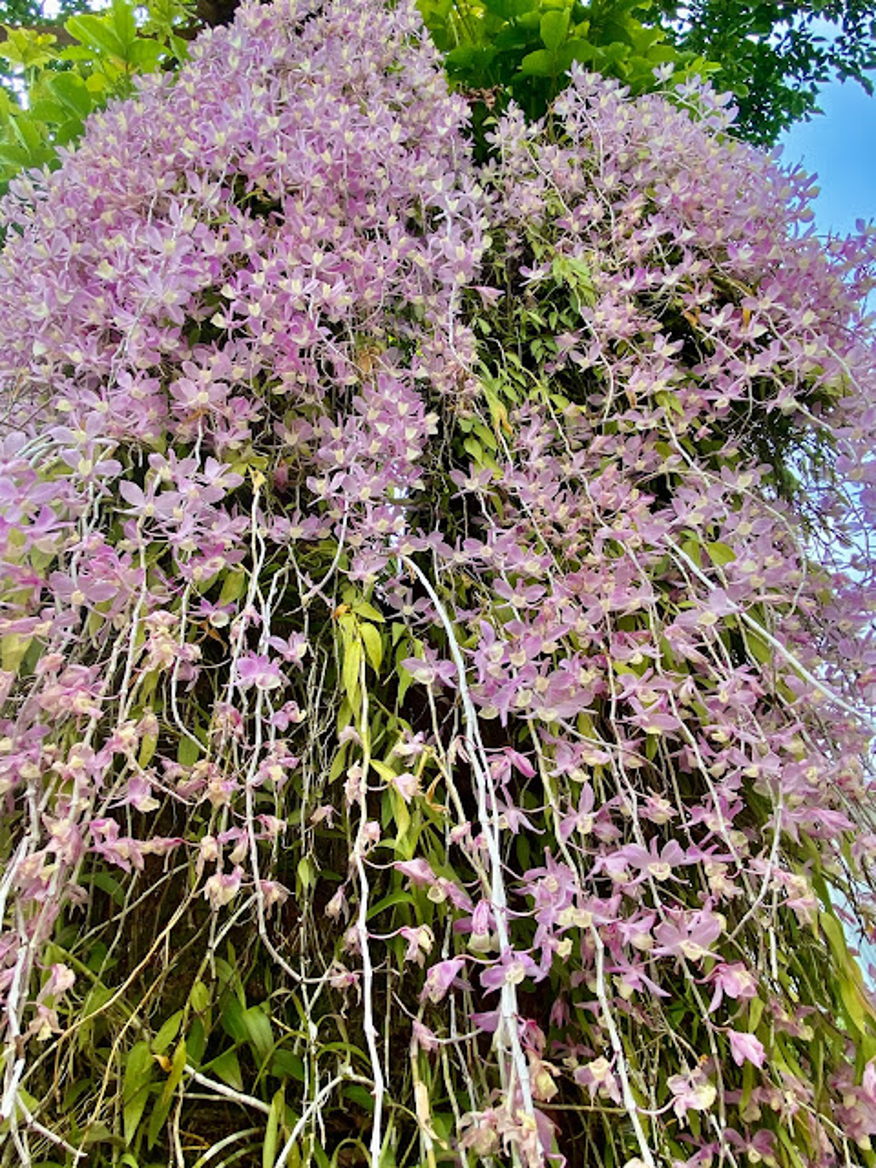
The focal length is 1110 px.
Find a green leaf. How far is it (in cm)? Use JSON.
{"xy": [166, 1094], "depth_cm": 90.9}
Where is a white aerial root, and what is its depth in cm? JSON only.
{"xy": [495, 864], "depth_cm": 91.1}
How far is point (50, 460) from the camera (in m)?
1.119
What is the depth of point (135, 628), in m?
1.017
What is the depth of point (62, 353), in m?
1.247
